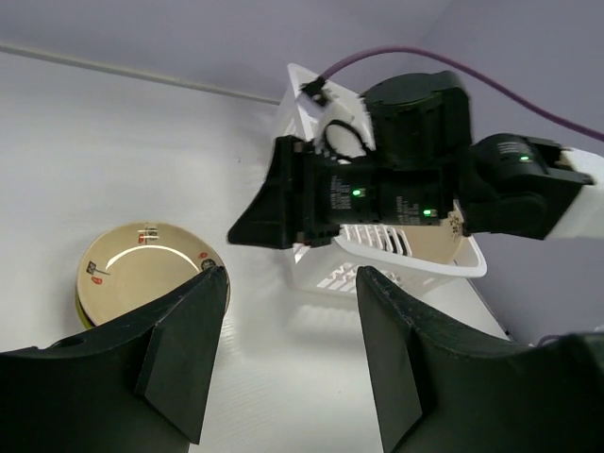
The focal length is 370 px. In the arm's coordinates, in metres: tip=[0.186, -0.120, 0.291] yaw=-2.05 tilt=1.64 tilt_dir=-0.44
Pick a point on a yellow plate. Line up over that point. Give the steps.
Yellow plate: pixel (142, 260)
Going straight down, the gripper lands at: (140, 439)
Offset right in the picture ≈ -0.052 m
Offset up in the picture ≈ 0.166 m
Picture right, in the arm's axes = (cos(yaw), sin(yaw)) = (cos(-2.05), sin(-2.05)) = (-0.461, -0.887)
Picture up, in the arm's axes = (-sin(yaw), cos(yaw)) = (0.887, -0.461)
Move = offset right × picture right + offset up × picture up = -0.052 × (-0.461, -0.887) + 0.166 × (0.887, -0.461) = (0.171, -0.030) m
Target = tip + move = (0.186, -0.120) + (0.171, -0.030) = (0.357, -0.150) m
Distance to move = √(0.171² + (-0.030)²) = 0.174 m
Lined up before the move (within 0.02 m)? 0.174 ≥ 0.02, so no
